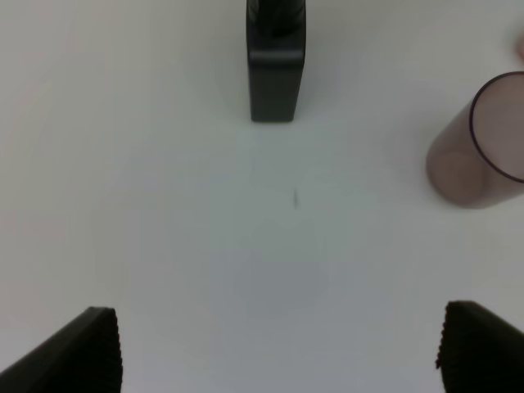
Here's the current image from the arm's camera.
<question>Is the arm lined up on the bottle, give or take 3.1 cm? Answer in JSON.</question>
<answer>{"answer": false}</answer>
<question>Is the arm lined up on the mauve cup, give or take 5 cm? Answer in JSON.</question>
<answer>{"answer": false}</answer>
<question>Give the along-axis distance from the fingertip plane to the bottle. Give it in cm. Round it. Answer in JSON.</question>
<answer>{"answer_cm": 20}</answer>
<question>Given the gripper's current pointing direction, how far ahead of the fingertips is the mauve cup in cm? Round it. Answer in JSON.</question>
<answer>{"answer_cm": 17}</answer>
